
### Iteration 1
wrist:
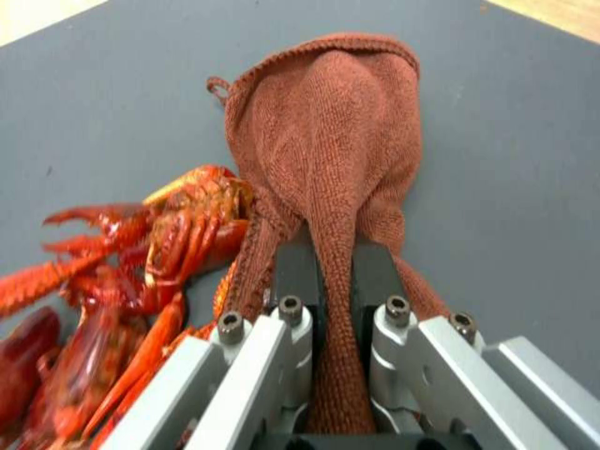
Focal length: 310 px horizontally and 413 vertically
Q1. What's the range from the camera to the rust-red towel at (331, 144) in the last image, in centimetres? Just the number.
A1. 12.9


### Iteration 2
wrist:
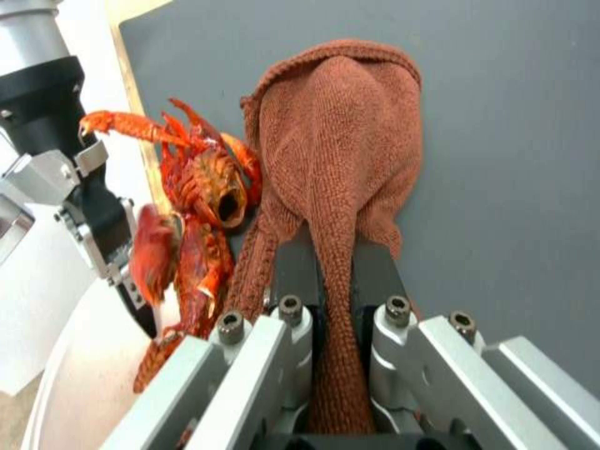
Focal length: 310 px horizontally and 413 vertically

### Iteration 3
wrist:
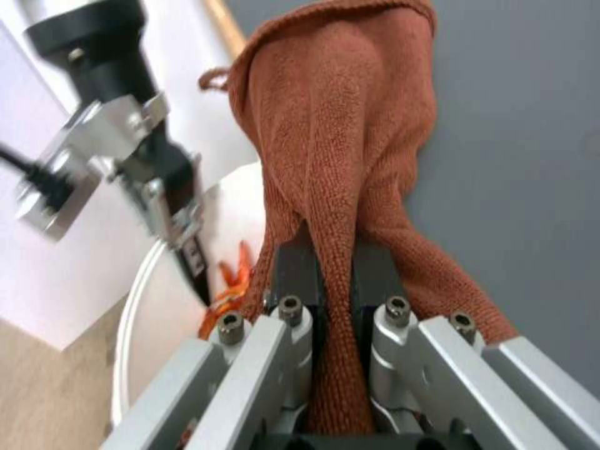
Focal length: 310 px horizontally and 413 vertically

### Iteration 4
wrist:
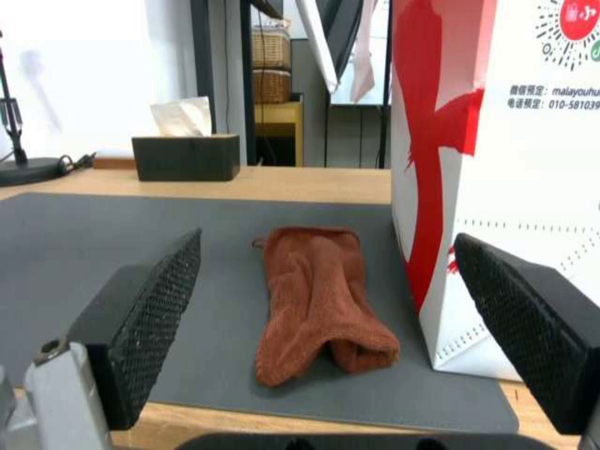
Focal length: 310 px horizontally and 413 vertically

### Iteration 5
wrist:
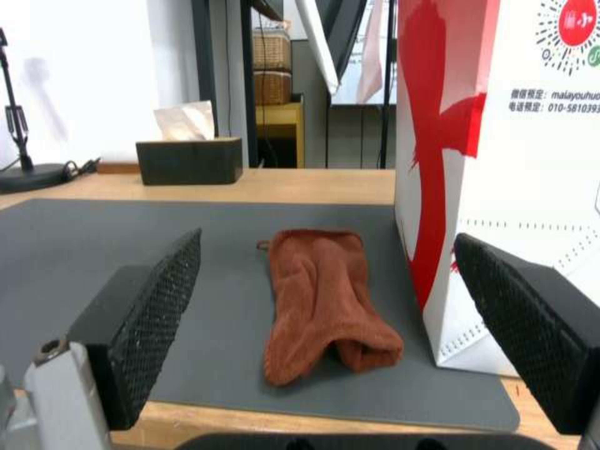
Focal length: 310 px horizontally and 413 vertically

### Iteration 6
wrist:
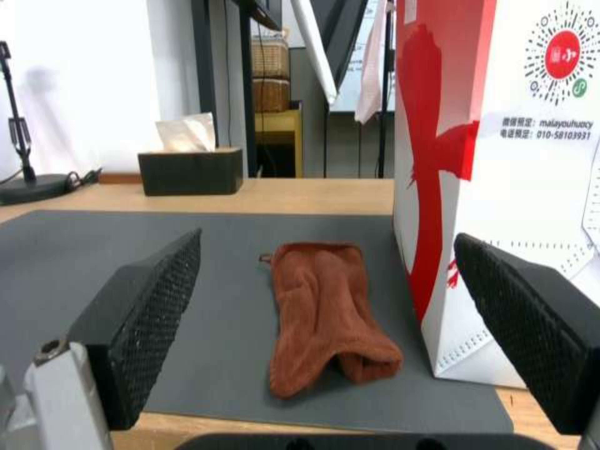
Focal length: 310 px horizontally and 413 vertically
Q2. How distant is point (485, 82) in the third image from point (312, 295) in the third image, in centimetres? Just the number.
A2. 15.3

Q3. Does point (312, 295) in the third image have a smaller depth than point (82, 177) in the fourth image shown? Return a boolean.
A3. True

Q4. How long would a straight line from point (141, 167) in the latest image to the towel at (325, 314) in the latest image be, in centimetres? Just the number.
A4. 64.4

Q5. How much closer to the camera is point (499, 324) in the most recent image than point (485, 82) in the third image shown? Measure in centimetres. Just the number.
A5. 7.4

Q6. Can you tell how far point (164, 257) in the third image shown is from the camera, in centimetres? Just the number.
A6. 26.4

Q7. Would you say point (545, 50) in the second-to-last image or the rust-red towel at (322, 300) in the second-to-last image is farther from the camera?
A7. rust-red towel at (322, 300) in the second-to-last image

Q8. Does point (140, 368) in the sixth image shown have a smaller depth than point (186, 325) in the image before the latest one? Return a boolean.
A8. True

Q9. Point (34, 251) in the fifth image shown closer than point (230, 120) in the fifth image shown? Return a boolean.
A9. True

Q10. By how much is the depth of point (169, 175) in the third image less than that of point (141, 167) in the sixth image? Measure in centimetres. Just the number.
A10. 52.2

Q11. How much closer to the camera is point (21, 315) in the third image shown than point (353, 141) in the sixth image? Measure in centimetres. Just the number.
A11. 186.9

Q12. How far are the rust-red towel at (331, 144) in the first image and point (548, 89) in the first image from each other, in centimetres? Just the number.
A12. 16.5

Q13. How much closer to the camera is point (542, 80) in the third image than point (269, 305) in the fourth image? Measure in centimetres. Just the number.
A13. 14.4

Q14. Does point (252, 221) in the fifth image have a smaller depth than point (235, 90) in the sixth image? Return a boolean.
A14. True

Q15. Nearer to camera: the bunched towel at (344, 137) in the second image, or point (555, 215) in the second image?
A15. bunched towel at (344, 137) in the second image

